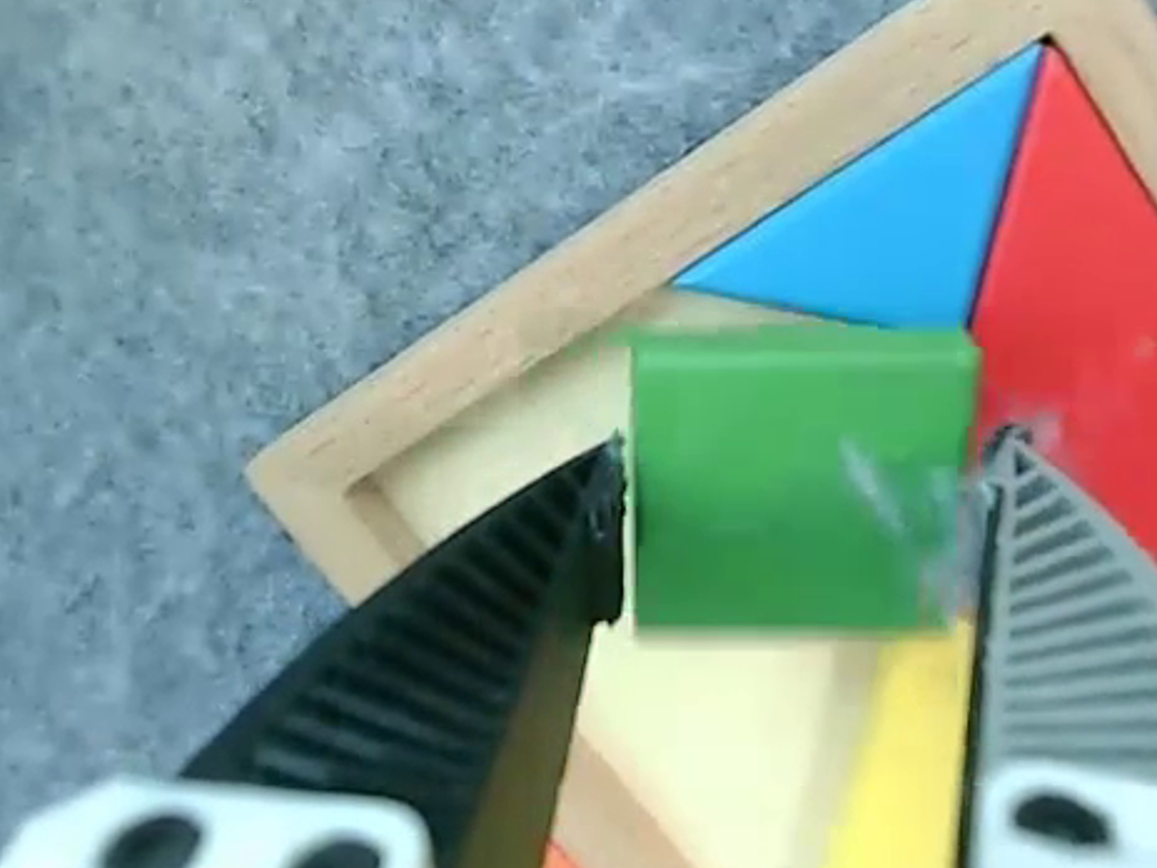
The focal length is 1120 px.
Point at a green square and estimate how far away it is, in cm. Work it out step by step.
Pixel: (796, 450)
Endpoints: (631, 474), (958, 479)
Size in pixels = √((958 - 631)² + (479 - 474)²) = 327 px
True size ≈ 3.6 cm
Distance from the camera = focal length × true size / size in pixels = 1120 × 3.6 / 327 = 12.3 cm
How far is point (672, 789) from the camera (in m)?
0.161
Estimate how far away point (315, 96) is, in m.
0.137
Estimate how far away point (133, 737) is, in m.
0.170
